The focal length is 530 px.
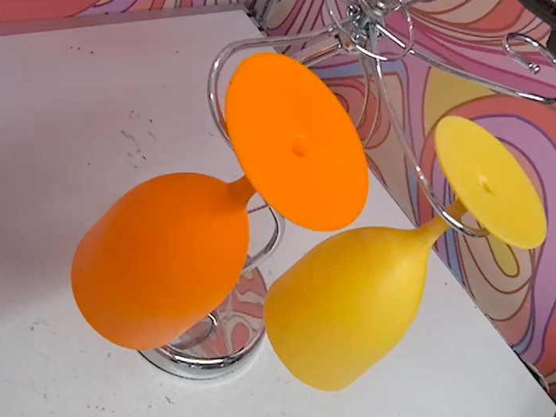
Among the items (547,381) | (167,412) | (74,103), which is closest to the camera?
(167,412)

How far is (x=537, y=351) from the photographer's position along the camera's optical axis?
0.726 meters

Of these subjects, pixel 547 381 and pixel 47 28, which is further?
pixel 547 381

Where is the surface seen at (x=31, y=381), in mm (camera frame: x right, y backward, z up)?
(-192, -424, -129)

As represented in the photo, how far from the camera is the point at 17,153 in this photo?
21.16 inches

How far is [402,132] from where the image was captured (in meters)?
0.773

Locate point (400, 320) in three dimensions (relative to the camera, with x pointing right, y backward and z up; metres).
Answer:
(0.073, -0.303, -0.062)

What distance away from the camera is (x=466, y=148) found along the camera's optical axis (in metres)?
0.264

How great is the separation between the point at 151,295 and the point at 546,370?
662 millimetres

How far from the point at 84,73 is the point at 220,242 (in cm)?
43.7

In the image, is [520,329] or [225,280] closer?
[225,280]

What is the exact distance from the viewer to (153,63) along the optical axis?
2.272 feet

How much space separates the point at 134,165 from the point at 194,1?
0.338m

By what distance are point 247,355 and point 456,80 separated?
443 millimetres

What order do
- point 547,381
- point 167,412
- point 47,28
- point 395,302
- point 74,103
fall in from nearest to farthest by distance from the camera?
point 395,302
point 167,412
point 74,103
point 47,28
point 547,381

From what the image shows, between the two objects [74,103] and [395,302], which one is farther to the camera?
[74,103]

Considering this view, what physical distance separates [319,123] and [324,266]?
0.101m

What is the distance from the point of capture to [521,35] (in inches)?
24.53

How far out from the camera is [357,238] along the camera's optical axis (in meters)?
0.309

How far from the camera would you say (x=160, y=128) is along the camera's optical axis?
0.637 metres

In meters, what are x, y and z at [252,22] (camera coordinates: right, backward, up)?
(-0.035, -0.838, 0.264)

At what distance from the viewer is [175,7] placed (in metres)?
0.806

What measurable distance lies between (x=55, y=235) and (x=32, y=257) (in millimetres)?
30
